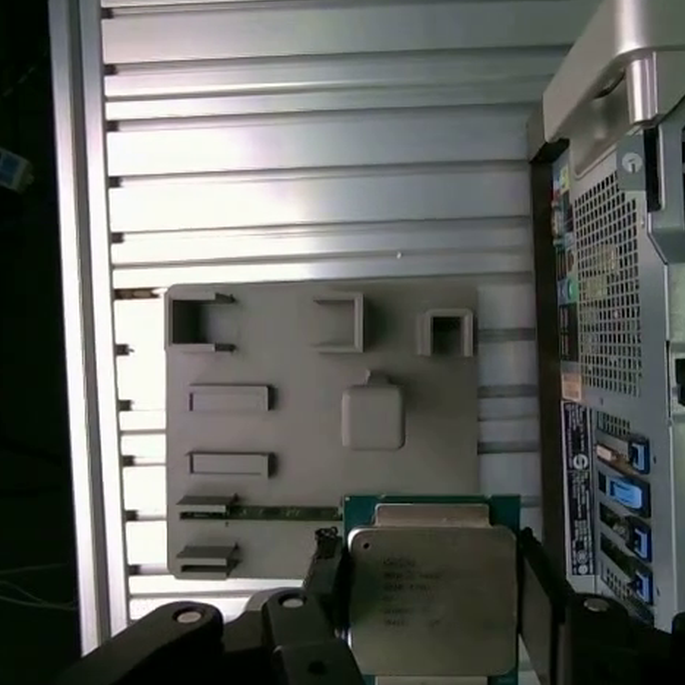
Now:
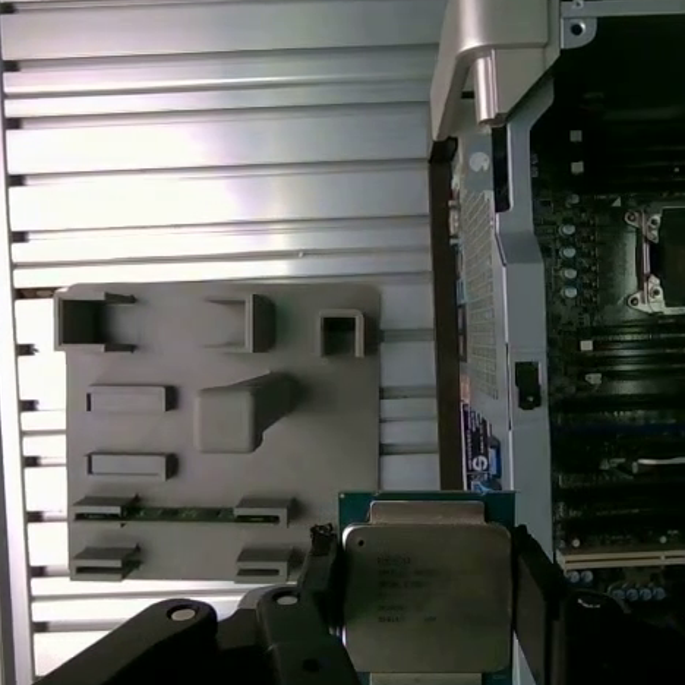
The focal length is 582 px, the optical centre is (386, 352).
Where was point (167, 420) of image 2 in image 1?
[269, 420]
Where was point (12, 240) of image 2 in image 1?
[111, 241]
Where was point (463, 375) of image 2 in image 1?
[567, 373]
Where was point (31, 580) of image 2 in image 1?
[129, 578]
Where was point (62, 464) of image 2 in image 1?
[160, 463]
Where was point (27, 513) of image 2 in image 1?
[124, 511]
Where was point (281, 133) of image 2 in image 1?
[380, 135]
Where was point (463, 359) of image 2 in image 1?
[567, 358]
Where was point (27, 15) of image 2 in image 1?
[127, 19]
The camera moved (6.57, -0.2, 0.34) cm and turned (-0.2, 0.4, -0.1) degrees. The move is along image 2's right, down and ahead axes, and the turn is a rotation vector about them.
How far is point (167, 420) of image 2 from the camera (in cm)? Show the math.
Match in image 1: (269, 420)
Lens distortion: small
Corrected for the turn = (269, 420) rotated by (0.2, -0.4, 0.1) degrees = (265, 418)
Disparity in x = 265 - 167 = 98 px
Pixels from centre = 265 - 386 = -121 px
Depth = (focal length × move right - pixels from centre × move ahead) / disparity = (582 × 6.57 - (-121) × 0.34) / 98 = (3823.74 - (-41.14)) / 98 = 3864.88 / 98 = 39.4 cm
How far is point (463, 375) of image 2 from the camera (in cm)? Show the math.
Match in image 1: (567, 373)
Lens distortion: small
Corrected for the turn = (567, 373) rotated by (0.2, -0.4, 0.1) degrees = (562, 371)
Disparity in x = 562 - 463 = 99 px
Pixels from centre = 562 - 386 = 176 px
Depth = (focal length × move right - pixels from centre × move ahead) / disparity = (582 × 6.57 - 176 × 0.34) / 99 = (3823.74 - 59.84) / 99 = 3763.9 / 99 = 38.0 cm
